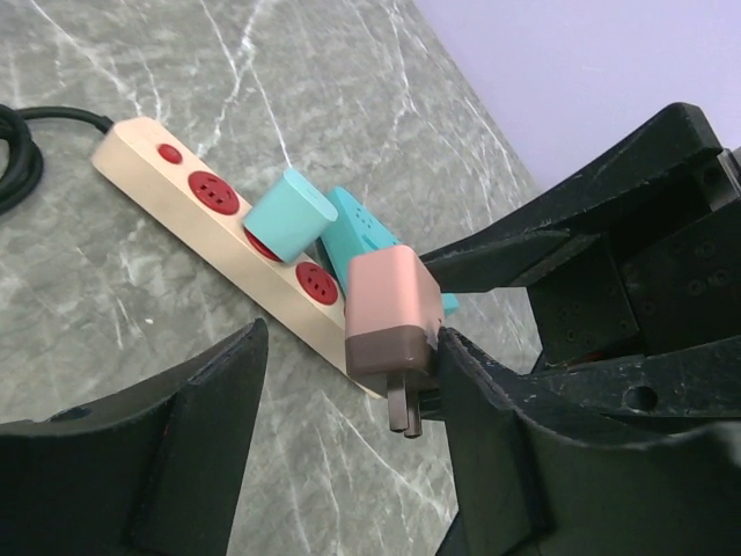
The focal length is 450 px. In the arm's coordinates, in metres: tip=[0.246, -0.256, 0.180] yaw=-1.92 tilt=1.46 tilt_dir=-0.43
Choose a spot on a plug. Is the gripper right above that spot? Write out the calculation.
Plug: at (394, 304)
Going straight down, the gripper lands at: (350, 334)
Offset right in the image: about 0.006 m
Offset up in the image: about 0.006 m
Image right, in the arm's axes = (cos(yaw), sin(yaw)) = (cos(-1.92), sin(-1.92)) = (-0.342, -0.940)
Image up, in the arm's axes = (-sin(yaw), cos(yaw)) = (0.940, -0.342)
Move = offset right * image right + offset up * image up = 0.006 * (-0.342, -0.940) + 0.006 * (0.940, -0.342) = (0.004, -0.008) m
Target = tip + move = (0.246, -0.256) + (0.004, -0.008) = (0.250, -0.264) m
Length of the move = sqrt(0.004^2 + (-0.008)^2) = 0.009 m
Lined up (within 0.02 m)? 0.009 < 0.02, so yes
